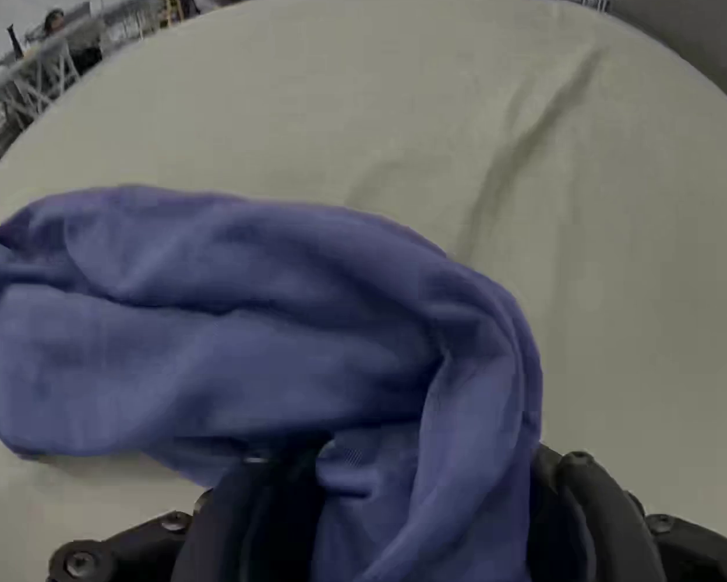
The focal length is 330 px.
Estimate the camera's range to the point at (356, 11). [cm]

Close to 44.2 cm.

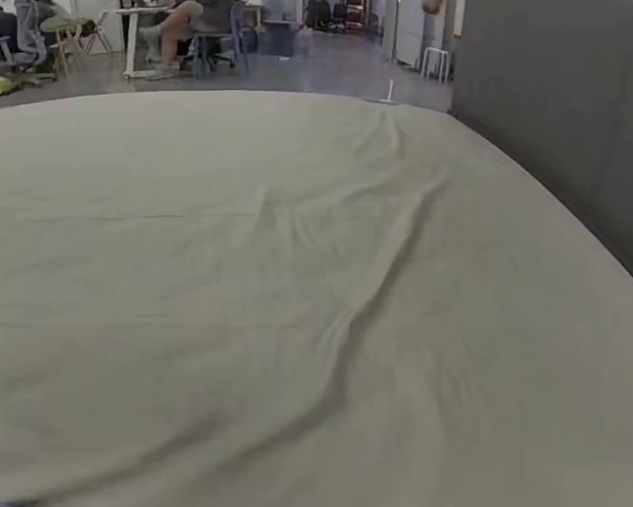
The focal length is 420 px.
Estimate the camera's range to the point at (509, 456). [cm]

Close to 33.0 cm.

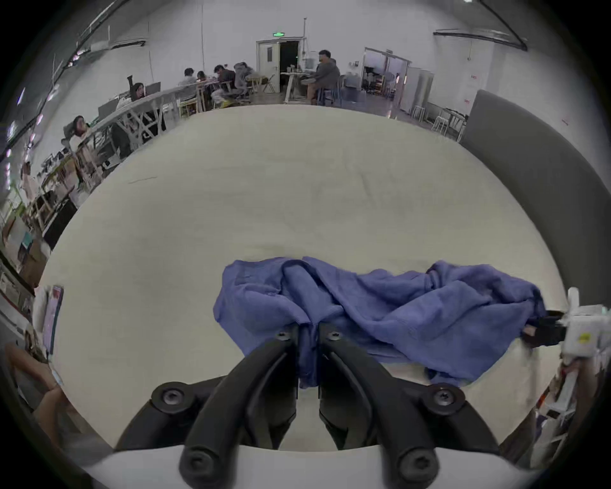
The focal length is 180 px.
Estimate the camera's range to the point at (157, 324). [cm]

Close to 16.2 cm.

